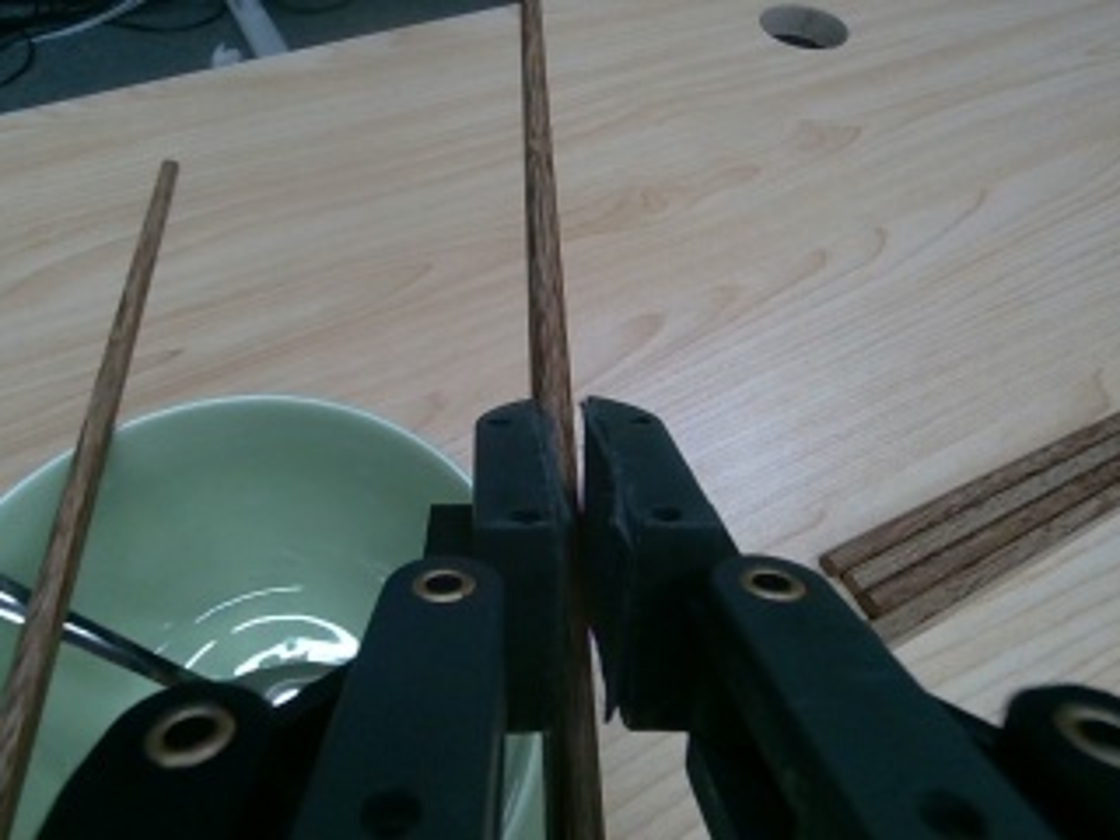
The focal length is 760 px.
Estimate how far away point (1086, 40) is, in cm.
43.0
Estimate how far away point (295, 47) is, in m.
1.542
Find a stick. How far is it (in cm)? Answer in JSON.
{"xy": [572, 740], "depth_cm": 8.1}
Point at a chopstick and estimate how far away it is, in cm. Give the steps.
Position in the image: (943, 551)
Endpoints: (1021, 459), (1062, 541)
Span in pixels = sqrt((1062 - 1021)**2 + (541 - 459)**2) = 92 px
Actual span ~ 2.8 cm
Distance from the camera = focal length * actual span / span in pixels = 760 * 2.8 / 92 = 23.1 cm
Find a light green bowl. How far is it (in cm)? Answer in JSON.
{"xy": [267, 491], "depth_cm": 18.4}
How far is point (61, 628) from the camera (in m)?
0.129
